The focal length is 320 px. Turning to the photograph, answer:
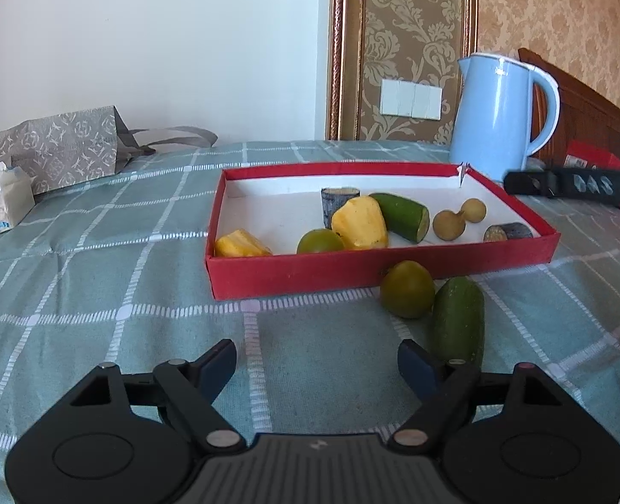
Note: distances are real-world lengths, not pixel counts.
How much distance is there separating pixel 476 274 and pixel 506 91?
1.379ft

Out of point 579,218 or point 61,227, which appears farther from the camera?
point 579,218

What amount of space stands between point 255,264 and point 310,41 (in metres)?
0.725

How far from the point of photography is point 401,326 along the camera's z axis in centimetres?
19.4

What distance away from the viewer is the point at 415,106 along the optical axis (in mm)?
729

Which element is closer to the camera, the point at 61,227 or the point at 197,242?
the point at 197,242

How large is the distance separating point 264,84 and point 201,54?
0.592 ft

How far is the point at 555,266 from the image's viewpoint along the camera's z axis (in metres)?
0.259

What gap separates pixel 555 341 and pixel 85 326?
33.6cm

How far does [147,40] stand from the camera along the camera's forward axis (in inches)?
22.94

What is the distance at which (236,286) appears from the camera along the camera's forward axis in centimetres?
20.5

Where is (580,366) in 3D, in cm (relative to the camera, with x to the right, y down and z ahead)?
(18.8, 7.7, 15.1)

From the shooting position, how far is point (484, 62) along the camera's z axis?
434 mm

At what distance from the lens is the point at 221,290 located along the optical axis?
20.5 cm

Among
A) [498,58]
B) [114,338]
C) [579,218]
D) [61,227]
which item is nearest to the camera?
[114,338]

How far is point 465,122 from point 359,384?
53.9cm

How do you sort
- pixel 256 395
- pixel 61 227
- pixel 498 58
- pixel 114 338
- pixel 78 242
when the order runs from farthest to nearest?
pixel 498 58 > pixel 61 227 > pixel 78 242 > pixel 114 338 > pixel 256 395

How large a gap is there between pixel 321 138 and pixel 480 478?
2.554 ft

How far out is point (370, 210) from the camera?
0.255 meters

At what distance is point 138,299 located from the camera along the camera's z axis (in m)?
0.204

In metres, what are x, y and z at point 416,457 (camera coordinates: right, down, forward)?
(0.021, 0.040, 0.051)

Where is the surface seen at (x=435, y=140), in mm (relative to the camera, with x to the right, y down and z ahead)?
(338, -309, 787)
